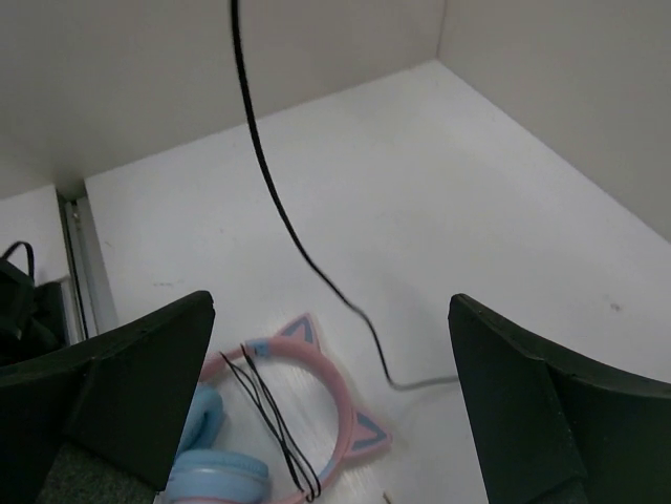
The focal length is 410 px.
The TCP must translate sideways to align with the headphones at 206,475, by 4.3 in to the left.
